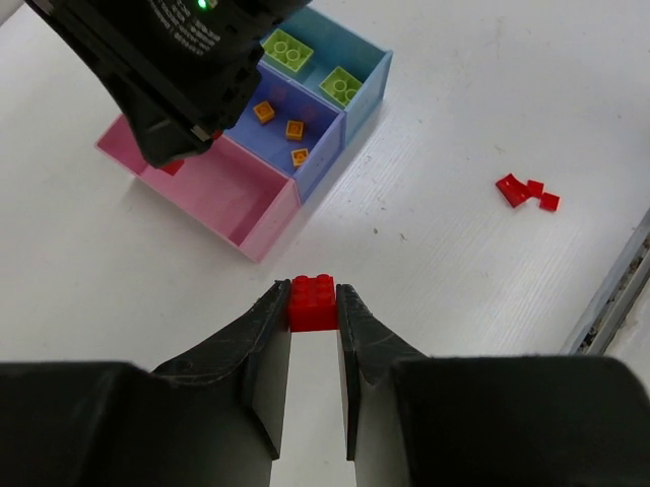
depth from camera for the table seen at (x=458, y=304)
Tell me briefly.
=> 381mm.
From the camera's point of view, is the pink bin seen at (x=204, y=188) or point (x=161, y=73) farther away? Tell me briefly.
=> It's the pink bin seen at (x=204, y=188).
Length of the straight line joining the table seen at (x=458, y=304) and the blue bin seen at (x=260, y=141)? Tell me briefly.
=> approx 259mm
What is the true 3D distance from the red brick seen at (x=314, y=295) to the teal bin seen at (x=368, y=95)? Tell me briefly.
=> 282mm
